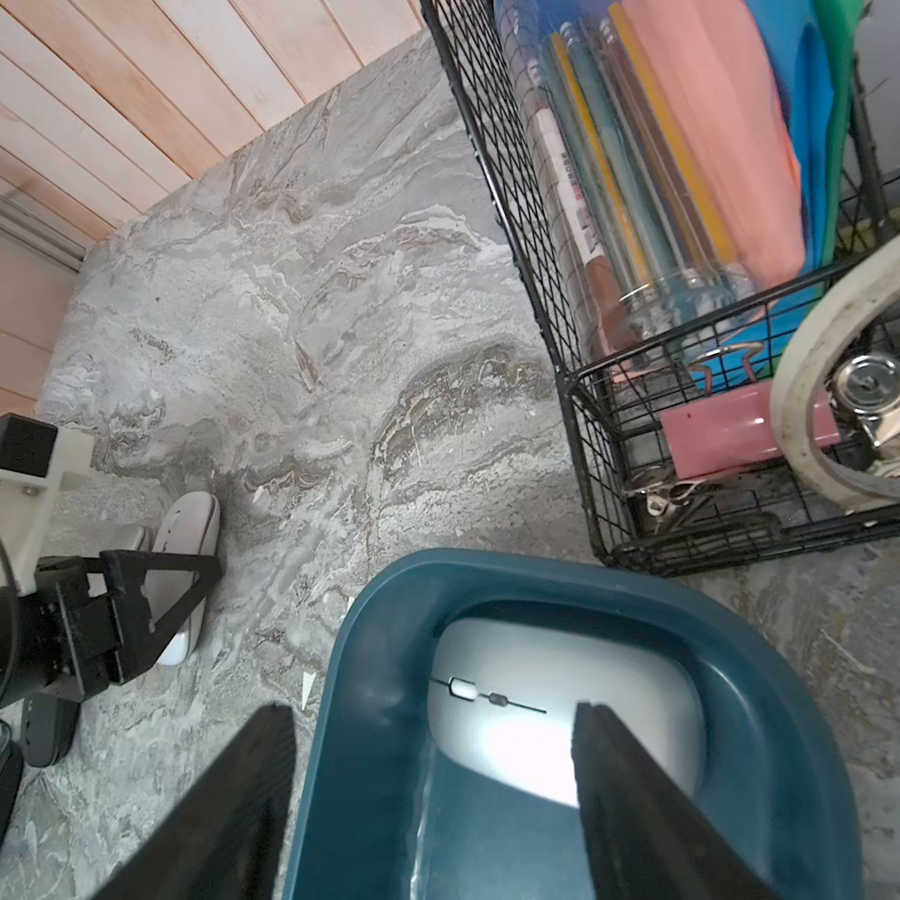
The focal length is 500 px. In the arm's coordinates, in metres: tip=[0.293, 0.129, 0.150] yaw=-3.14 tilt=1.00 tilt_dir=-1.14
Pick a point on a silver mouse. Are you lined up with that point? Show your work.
Silver mouse: at (643, 701)
Going straight down, the gripper lands at: (624, 703)
Error right in the image ≈ 0.012 m
Error up in the image ≈ 0.001 m
Image right, in the arm's axes = (cos(yaw), sin(yaw)) = (cos(-3.14), sin(-3.14)) = (-1.000, -0.002)
Image up, in the arm's axes = (-sin(yaw), cos(yaw)) = (0.002, -1.000)
Move = error right × image right + error up × image up = 0.012 × (-1.000, -0.002) + 0.001 × (0.002, -1.000) = (-0.012, -0.001) m
Goal = tip + move = (0.293, 0.129) + (-0.012, -0.001) = (0.281, 0.128) m
Distance to move = √((-0.012)² + (-0.001)²) = 0.012 m
Lined up (within 0.02 m)? 0.012 < 0.02, so yes
